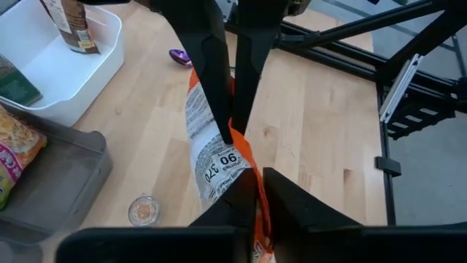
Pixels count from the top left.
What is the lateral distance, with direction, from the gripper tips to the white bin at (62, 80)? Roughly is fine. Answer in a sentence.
The arm's lateral step to align the jaws with the white bin at (62, 80) is 304 mm to the left.
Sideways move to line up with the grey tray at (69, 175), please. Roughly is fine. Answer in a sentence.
Lining my fingers up with the grey tray at (69, 175) takes a sideways move of 252 mm to the left.
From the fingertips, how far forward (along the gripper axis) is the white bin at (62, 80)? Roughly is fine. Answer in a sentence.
Projected onto the approach axis, the distance from the fingertips to the white bin at (62, 80) comes to 304 mm.
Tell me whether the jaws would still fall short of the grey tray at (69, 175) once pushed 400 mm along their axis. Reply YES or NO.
NO
